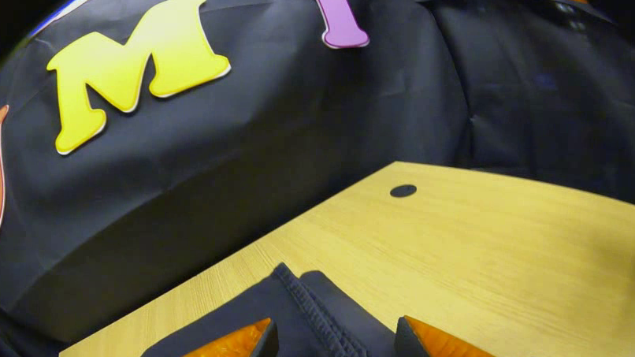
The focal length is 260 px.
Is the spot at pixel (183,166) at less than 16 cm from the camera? No.
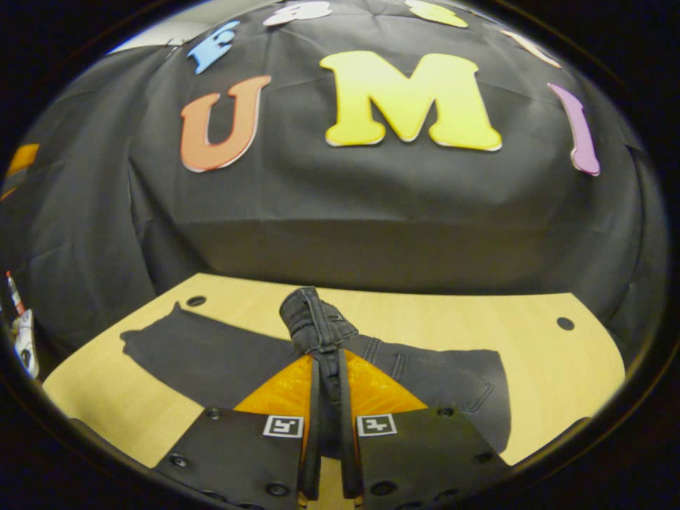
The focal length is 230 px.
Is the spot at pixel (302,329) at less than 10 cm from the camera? No.
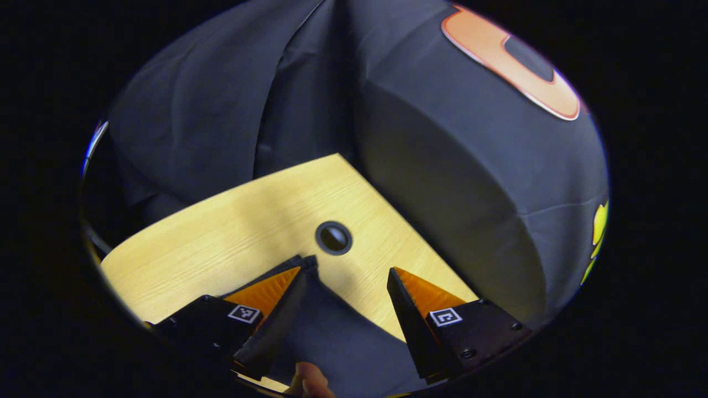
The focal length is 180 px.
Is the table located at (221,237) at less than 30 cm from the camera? Yes.
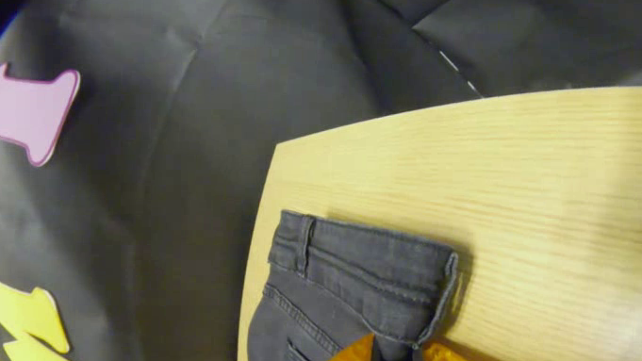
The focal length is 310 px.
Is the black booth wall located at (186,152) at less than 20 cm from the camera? No.
